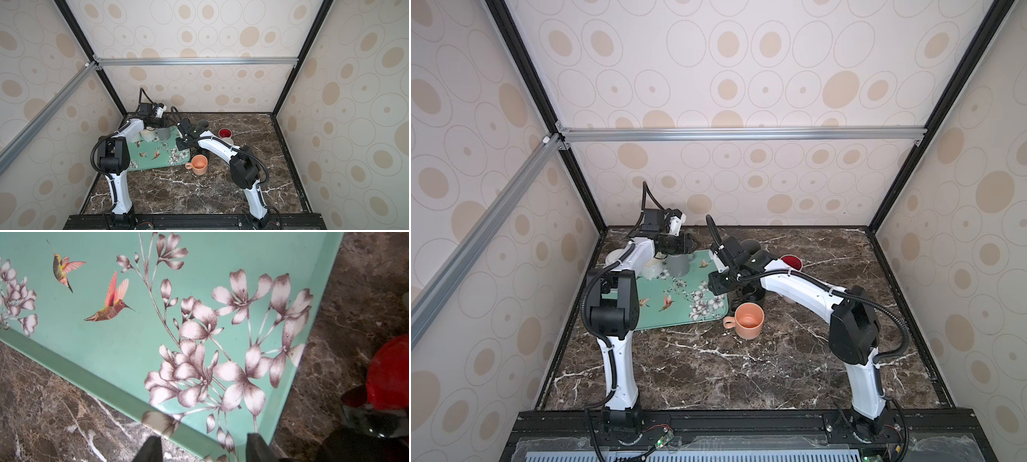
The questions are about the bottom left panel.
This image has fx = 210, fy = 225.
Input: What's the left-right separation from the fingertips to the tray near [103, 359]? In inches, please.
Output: Left by 4.5in.
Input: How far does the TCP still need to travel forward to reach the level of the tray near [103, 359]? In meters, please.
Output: 0.145m.
